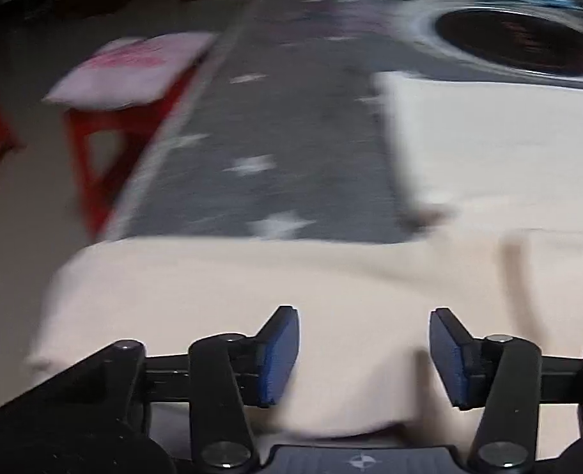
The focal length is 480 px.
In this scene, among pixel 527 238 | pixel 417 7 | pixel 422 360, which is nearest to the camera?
pixel 422 360

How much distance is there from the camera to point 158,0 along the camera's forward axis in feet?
10.72

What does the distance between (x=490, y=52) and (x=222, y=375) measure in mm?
475

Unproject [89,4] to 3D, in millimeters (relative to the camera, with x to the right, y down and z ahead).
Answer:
(-1674, -1770, 3204)

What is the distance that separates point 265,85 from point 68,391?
0.35 meters

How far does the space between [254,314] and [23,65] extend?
10.191 ft

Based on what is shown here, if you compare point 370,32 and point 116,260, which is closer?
point 116,260

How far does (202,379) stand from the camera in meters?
0.09

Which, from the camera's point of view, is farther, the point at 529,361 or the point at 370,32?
the point at 370,32

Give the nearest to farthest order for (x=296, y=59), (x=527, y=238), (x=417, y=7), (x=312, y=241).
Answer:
(x=527, y=238), (x=312, y=241), (x=296, y=59), (x=417, y=7)

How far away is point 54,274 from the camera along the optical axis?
120.2 cm

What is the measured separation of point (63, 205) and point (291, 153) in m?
1.35

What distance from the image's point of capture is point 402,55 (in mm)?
431

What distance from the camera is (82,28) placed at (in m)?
2.98

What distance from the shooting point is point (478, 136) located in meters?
0.30

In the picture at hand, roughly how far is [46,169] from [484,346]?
5.920 ft

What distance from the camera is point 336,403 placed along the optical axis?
17.3 cm

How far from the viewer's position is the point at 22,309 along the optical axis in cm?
111.3

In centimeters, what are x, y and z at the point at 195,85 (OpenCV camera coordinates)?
(-9.0, -13.5, 41.1)

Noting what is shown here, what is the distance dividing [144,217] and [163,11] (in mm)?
3243

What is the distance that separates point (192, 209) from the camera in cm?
27.6

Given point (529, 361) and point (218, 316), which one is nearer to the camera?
point (529, 361)

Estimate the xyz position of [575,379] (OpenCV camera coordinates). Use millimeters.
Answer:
(59, 32, 85)
